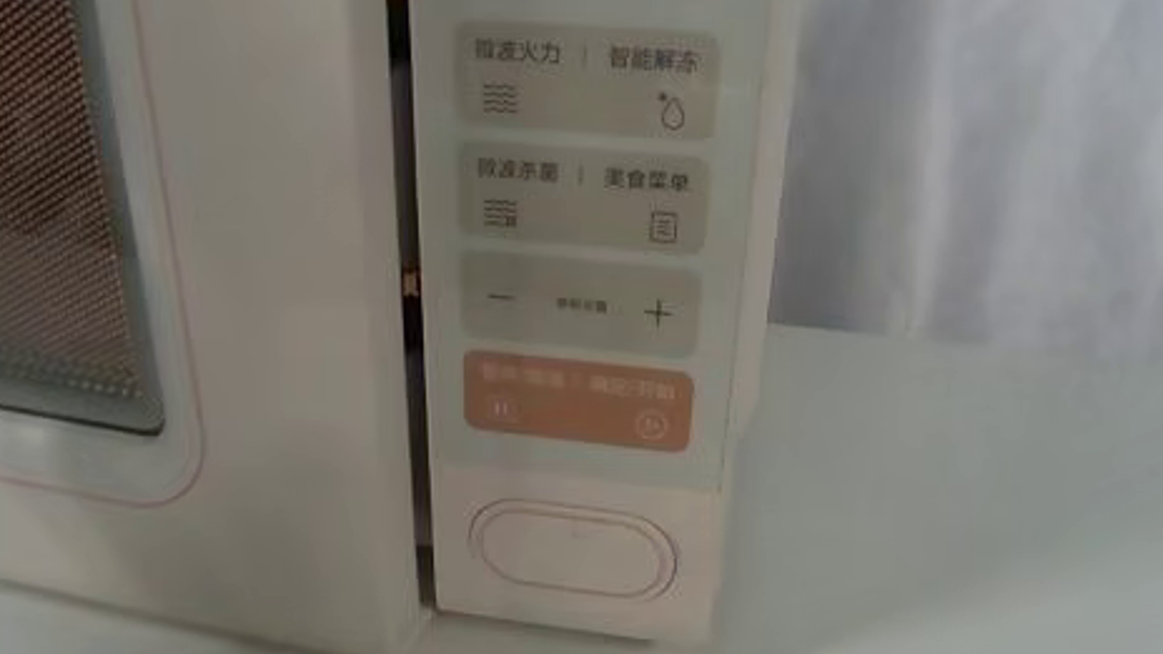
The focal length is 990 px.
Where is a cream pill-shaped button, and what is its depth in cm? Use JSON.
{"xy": [572, 547], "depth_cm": 27.3}
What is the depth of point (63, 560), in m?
0.306
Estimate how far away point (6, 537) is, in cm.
31.4
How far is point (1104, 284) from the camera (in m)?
0.571
